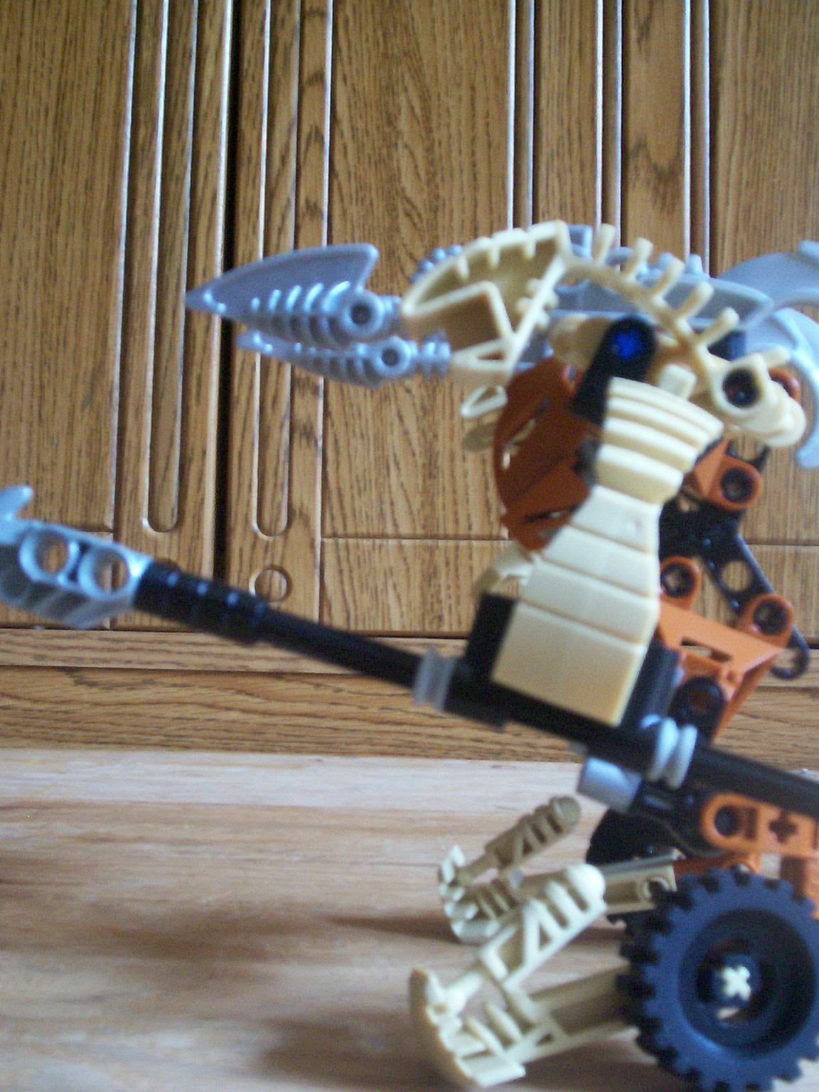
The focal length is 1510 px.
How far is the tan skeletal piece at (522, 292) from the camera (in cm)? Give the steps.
Endpoints: (400, 314), (774, 354)
Physical span ≈ 6.0 cm
Span in the image = √((774 − 400)² + (354 − 314)²) = 376 px
Depth = focal length × physical span / span in the image = 1510 × 6.0 / 376 = 24.1 cm
